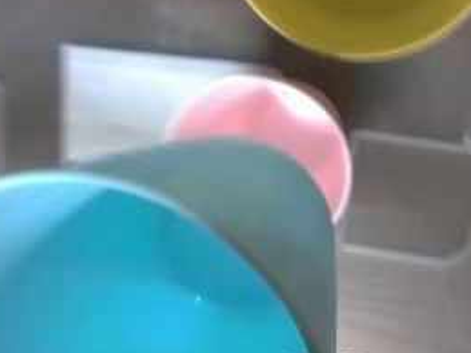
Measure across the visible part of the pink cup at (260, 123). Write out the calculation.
Actual span ≈ 8.4 cm
Edge pixels: (200, 94), (351, 169)
Apparent span = √((351 - 200)² + (169 - 94)²) = 169 px
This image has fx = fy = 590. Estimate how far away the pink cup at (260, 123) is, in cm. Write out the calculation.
Depth = focal length · actual span / apparent span = 590 · 8.4 / 169 = 29.3 cm
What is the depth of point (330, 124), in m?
0.296
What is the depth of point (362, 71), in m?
0.315
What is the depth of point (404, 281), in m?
0.346
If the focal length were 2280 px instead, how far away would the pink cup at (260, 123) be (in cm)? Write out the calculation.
Depth = focal length · actual span / apparent span = 2280 · 8.4 / 169 = 113.3 cm
